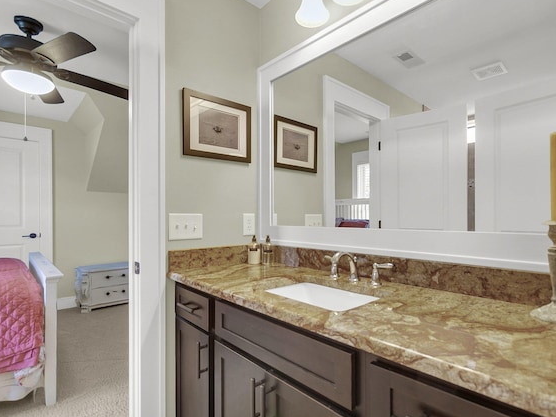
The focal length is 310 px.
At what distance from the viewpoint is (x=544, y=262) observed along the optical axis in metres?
0.86

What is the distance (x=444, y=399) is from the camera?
0.58 metres

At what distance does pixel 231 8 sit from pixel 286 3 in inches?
12.3

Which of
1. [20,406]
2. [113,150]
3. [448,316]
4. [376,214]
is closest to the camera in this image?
[448,316]

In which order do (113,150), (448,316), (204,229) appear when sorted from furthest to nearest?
(113,150)
(204,229)
(448,316)

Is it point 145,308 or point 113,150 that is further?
point 113,150

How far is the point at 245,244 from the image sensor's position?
179 cm

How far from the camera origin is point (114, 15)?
1399 millimetres

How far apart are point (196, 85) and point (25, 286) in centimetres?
173

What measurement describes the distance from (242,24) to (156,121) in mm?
809

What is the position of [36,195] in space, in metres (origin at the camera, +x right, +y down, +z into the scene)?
(-2.92, -0.16, 3.92)

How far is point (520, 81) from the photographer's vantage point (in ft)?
3.02

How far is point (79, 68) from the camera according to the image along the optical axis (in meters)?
2.71

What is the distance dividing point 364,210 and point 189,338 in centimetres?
97

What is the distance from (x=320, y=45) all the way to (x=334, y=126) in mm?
398

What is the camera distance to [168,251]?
151 cm

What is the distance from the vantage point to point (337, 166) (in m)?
1.51

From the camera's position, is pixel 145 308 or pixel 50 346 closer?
pixel 145 308

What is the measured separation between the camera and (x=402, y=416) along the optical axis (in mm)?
645

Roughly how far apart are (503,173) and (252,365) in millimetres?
1013

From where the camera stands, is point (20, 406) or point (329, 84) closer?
point (329, 84)

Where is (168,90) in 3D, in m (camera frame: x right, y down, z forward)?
(-0.53, -0.57, 1.53)

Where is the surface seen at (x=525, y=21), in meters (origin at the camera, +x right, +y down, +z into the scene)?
(0.76, -0.57, 0.91)
